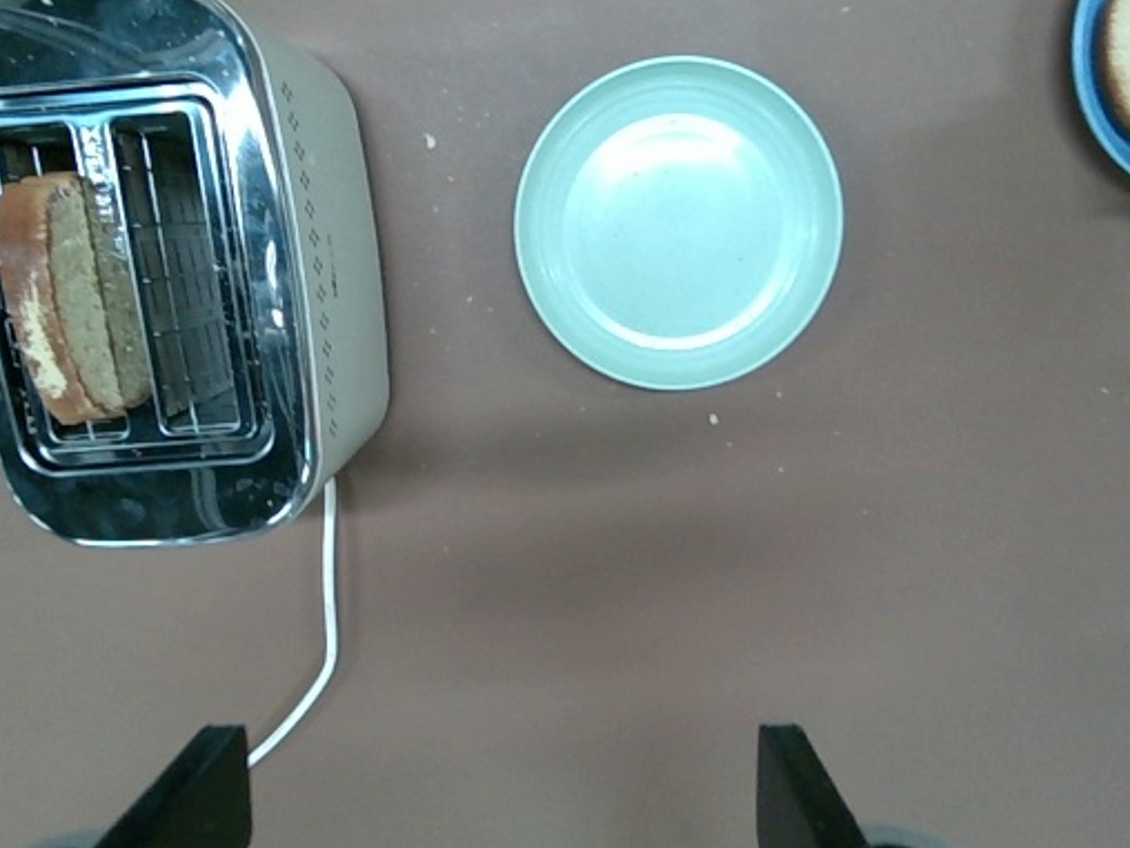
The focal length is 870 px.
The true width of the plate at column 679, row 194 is 199 millimeters.
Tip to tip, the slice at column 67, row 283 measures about 99 millimeters.
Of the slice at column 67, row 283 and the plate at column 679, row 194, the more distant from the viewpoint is the plate.
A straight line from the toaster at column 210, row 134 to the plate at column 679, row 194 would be 280 millimeters long.
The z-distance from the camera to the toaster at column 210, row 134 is 363 millimeters.
